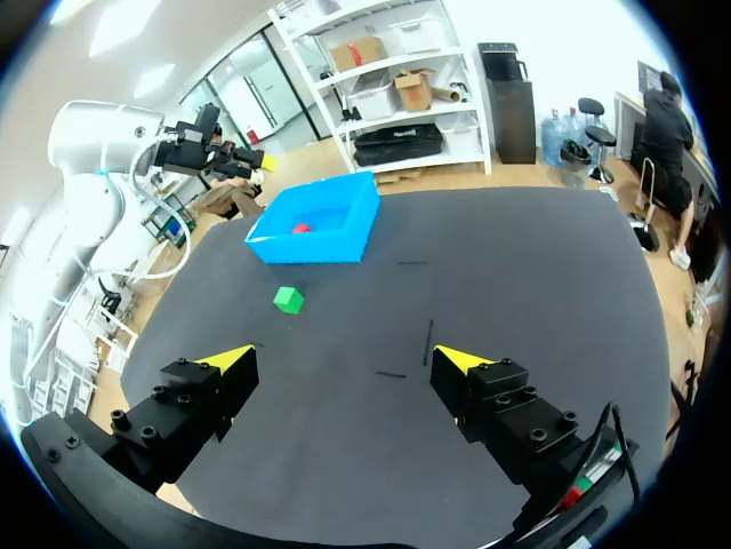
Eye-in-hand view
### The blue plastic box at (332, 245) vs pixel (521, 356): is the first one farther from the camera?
yes

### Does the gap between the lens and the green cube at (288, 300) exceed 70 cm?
no

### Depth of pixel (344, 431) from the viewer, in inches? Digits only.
9

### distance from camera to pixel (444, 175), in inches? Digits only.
67

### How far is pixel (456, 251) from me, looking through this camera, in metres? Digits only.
0.33

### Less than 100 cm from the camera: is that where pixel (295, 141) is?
no

